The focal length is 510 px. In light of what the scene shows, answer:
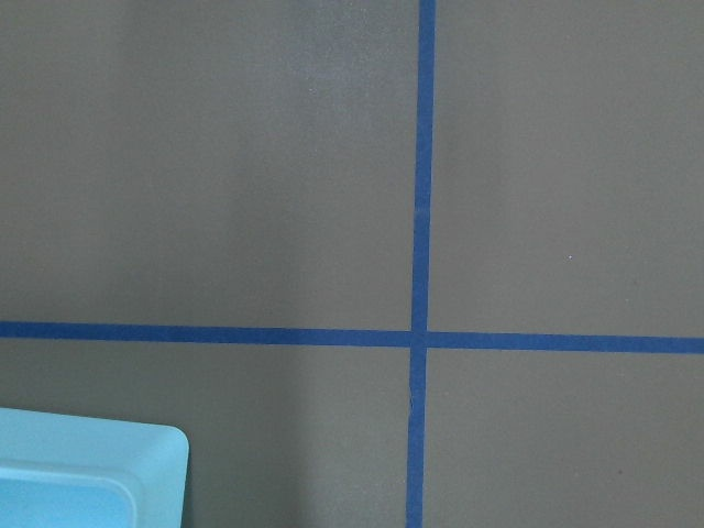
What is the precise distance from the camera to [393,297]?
1.033 ft

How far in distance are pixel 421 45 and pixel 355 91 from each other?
0.051 m

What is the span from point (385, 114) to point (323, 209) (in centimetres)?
7.1

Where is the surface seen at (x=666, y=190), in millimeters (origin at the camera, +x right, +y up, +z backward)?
(197, 45, -318)

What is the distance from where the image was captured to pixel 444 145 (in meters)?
0.317

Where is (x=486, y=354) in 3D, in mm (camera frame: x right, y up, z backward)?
(83, -57, -315)

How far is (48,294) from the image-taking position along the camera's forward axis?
0.312 meters

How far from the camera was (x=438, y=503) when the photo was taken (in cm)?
31.2

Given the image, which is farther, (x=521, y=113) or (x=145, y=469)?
(x=521, y=113)

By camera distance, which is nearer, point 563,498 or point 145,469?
point 145,469

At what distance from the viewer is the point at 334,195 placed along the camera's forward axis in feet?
1.036

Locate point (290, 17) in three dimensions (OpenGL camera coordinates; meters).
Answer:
(-0.038, 0.154, -0.318)

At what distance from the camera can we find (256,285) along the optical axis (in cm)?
31.4

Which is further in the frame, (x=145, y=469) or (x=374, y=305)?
(x=374, y=305)

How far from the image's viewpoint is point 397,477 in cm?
31.3

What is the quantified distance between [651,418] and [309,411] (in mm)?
213

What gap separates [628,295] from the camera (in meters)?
0.317

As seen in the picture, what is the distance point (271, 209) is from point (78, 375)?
0.512 ft

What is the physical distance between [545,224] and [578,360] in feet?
0.284

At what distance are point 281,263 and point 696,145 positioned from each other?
0.893 feet

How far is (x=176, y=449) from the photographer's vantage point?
0.286m
